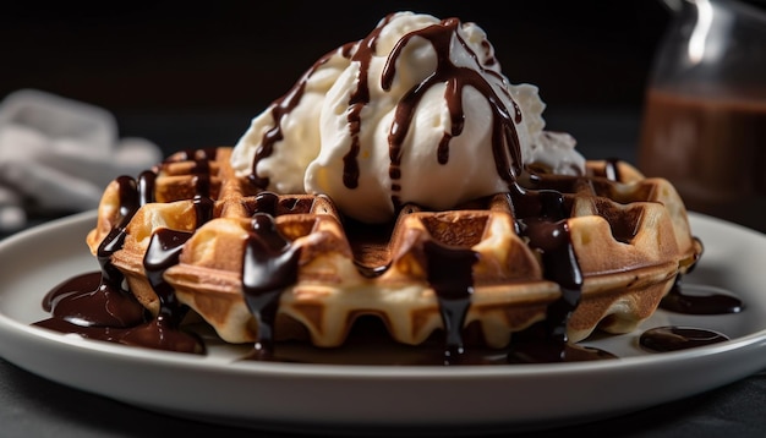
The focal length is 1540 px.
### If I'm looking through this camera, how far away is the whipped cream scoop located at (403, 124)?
About 0.45m from the camera.

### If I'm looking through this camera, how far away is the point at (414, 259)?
About 0.42m from the camera.

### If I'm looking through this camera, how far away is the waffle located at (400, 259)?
About 0.42m from the camera.

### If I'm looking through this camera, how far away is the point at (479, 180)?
About 0.46m from the camera.

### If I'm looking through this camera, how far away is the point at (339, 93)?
About 0.47m from the camera.

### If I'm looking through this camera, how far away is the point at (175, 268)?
About 0.44m from the camera.

